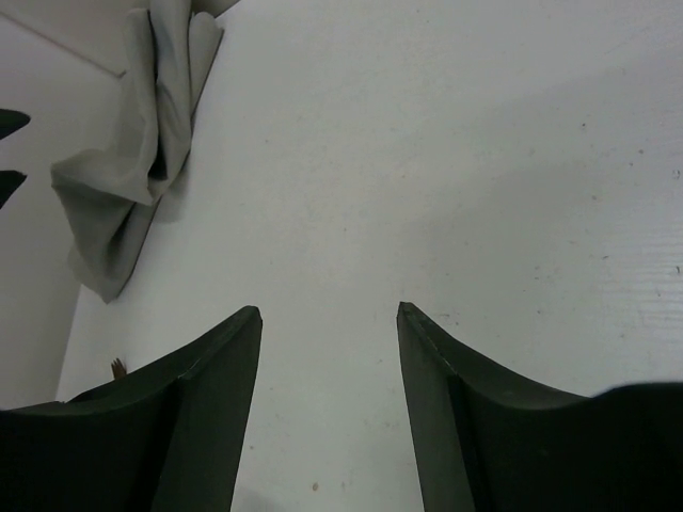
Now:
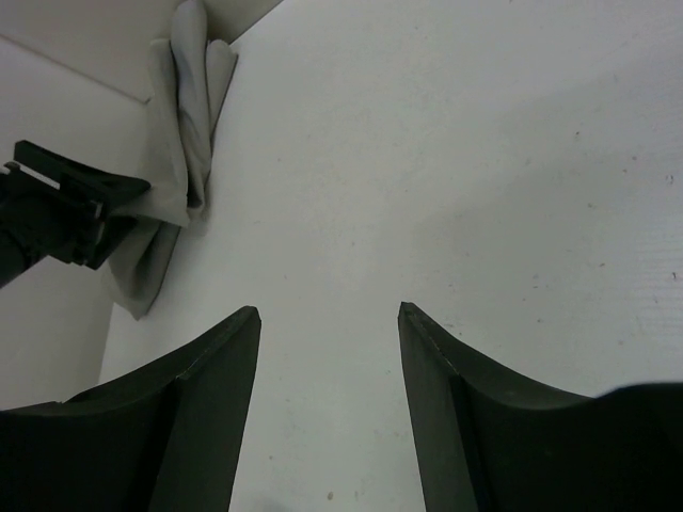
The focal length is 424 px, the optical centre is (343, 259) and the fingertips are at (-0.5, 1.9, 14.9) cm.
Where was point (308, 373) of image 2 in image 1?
[295, 362]
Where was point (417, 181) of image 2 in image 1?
[415, 168]
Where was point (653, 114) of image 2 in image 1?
[661, 108]
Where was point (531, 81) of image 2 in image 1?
[537, 71]
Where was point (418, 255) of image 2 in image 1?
[414, 243]
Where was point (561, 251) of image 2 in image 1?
[564, 242]
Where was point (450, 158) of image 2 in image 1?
[451, 145]
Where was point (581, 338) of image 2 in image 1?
[581, 330]
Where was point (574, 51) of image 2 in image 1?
[581, 43]
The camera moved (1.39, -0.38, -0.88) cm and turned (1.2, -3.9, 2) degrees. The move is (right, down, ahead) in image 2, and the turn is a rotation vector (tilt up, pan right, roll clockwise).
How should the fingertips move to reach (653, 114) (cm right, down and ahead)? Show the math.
Same point in image 1: (661, 108)
Lens distortion: small
Corrected for the turn = (661, 108) rotated by (-1.2, 3.9, -2) degrees = (700, 98)
Shift in x = 700 − 653 = 47 px
Pixels from centre = 700 − 343 = 357 px
Depth = (focal length × move right − pixels from centre × move ahead) ÷ shift = (424 × 1.39 − 357 × (-0.88)) ÷ 47 = (589.36 − (-314.16)) ÷ 47 = 903.52 ÷ 47 = 19.2 cm
Right of the camera ≈ 14.3 cm
Down from the camera ≈ -6.7 cm
From the fingertips = (right, down, depth) − fingertips = (14.3, -6.7, 19.2) − (-0.5, 1.9, 14.9) = (14.8, -8.6, 4.3) cm
Between the fingers? no
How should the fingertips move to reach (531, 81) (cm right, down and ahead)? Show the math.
Same point in image 1: (537, 71)
Lens distortion: small
Corrected for the turn = (537, 71) rotated by (-1.2, 3.9, -2) degrees = (564, 68)
Shift in x = 564 − 531 = 33 px
Pixels from centre = 564 − 343 = 221 px
Depth = (focal length × move right − pixels from centre × move ahead) ÷ shift = (424 × 1.39 − 221 × (-0.88)) ÷ 33 = (589.36 − (-194.48)) ÷ 33 = 783.84 ÷ 33 = 23.8 cm
Right of the camera ≈ 10.7 cm
Down from the camera ≈ -10.1 cm
From the fingertips = (right, down, depth) − fingertips = (10.7, -10.1, 23.8) − (-0.5, 1.9, 14.9) = (11.2, -12.0, 8.9) cm
Between the fingers? no
